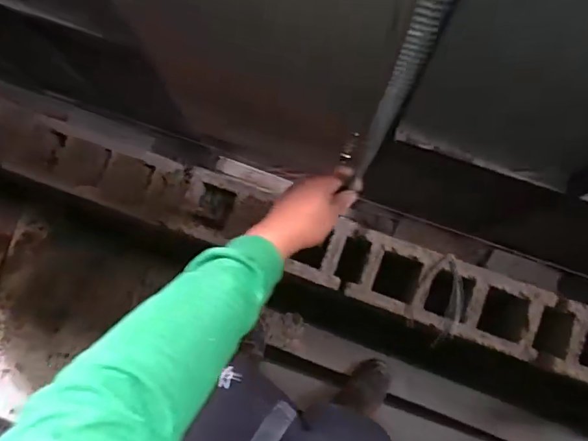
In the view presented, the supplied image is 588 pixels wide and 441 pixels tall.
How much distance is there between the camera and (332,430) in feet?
2.352

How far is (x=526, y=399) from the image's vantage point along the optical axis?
124.0 cm

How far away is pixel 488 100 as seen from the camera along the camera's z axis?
4.546 ft

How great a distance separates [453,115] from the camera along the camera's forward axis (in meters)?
1.488

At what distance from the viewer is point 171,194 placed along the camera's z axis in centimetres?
96.3

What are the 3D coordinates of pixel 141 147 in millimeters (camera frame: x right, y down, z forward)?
(-839, -402, 2613)

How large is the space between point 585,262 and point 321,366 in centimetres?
113.5

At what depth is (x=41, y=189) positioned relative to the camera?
144.1 cm

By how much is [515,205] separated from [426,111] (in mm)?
654

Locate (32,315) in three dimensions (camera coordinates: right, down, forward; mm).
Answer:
(-788, 286, 1427)

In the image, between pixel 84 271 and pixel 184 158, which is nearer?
pixel 84 271

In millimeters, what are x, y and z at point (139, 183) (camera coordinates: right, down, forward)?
(-323, -77, 993)

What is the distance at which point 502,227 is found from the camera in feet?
6.499

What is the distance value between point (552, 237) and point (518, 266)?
56.0 cm

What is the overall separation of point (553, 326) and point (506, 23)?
2.612 ft

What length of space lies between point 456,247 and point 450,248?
0.112ft

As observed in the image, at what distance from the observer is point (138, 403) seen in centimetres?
29.9

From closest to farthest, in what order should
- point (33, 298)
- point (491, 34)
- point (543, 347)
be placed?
point (543, 347)
point (491, 34)
point (33, 298)

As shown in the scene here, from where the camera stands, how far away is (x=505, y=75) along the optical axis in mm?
1308

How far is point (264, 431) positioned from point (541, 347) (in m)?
0.689

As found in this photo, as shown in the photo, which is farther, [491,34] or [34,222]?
[34,222]

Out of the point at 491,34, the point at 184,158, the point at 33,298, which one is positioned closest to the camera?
the point at 491,34

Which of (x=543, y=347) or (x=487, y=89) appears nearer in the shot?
(x=543, y=347)
